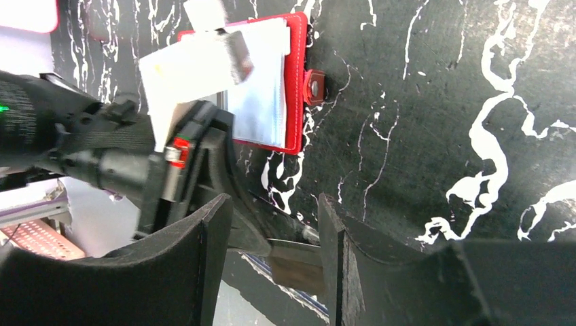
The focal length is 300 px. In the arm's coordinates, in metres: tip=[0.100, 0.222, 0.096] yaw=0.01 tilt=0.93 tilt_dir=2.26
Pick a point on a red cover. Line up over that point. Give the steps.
Red cover: pixel (297, 20)
Spot straight below the gripper: (351, 172)
Gap right in the picture ≈ -0.043 m
Gap up in the picture ≈ 0.107 m
Picture right, in the arm's axes = (cos(yaw), sin(yaw)) = (cos(0.01), sin(0.01)) = (1.000, 0.010)
Picture up, in the arm's axes = (-sin(yaw), cos(yaw)) = (-0.010, 1.000)
Move = gap right × picture right + gap up × picture up = -0.043 × (1.000, 0.010) + 0.107 × (-0.010, 1.000) = (-0.044, 0.107) m
New position = tip + move = (0.100, 0.222) + (-0.044, 0.107) = (0.056, 0.329) m
Distance to move = √((-0.044)² + 0.107²) = 0.116 m
Lined up before moving (within 0.02 m)? 0.116 ≥ 0.02, so no
